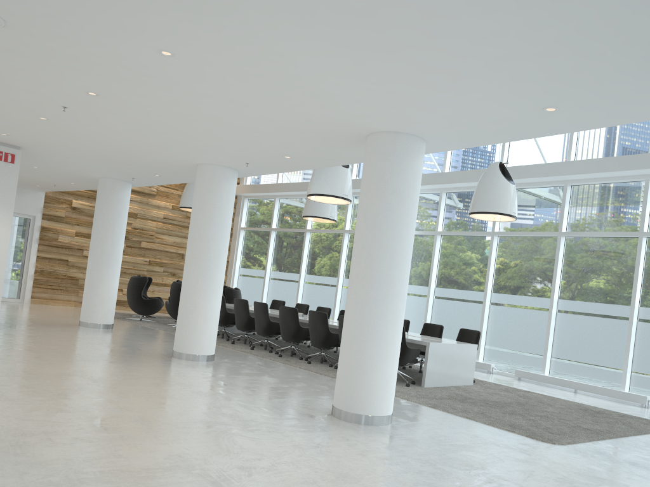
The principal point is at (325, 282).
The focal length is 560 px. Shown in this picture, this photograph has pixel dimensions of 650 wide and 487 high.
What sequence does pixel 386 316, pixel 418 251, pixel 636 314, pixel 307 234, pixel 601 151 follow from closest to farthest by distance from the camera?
pixel 386 316, pixel 636 314, pixel 601 151, pixel 418 251, pixel 307 234

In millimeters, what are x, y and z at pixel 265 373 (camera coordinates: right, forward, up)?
(-898, 8428, -1369)

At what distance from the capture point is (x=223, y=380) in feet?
24.3

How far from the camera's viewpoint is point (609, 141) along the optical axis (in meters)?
11.4

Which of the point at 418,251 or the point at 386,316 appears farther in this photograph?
the point at 418,251

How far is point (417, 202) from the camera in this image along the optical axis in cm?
612

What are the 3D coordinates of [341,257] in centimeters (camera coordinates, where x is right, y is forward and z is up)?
(49, 1631, 72)

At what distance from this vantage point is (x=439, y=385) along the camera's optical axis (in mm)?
9290

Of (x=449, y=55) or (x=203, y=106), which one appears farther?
(x=203, y=106)

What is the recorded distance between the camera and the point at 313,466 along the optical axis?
14.0 feet

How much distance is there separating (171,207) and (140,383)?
12.3 meters

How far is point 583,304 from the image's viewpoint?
1139 cm

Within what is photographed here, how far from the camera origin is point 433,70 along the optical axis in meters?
4.28

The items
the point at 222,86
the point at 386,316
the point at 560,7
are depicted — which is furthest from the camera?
the point at 386,316

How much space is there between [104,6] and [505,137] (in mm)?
3805

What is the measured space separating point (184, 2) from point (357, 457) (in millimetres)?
3632

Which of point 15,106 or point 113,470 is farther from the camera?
point 15,106

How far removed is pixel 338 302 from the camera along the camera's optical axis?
16329mm

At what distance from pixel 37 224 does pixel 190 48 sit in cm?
1289

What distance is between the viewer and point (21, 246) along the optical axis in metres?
15.3

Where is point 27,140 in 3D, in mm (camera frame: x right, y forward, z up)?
(-4659, 8818, 2227)

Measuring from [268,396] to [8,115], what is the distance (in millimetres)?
5001

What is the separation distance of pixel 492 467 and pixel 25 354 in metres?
6.05
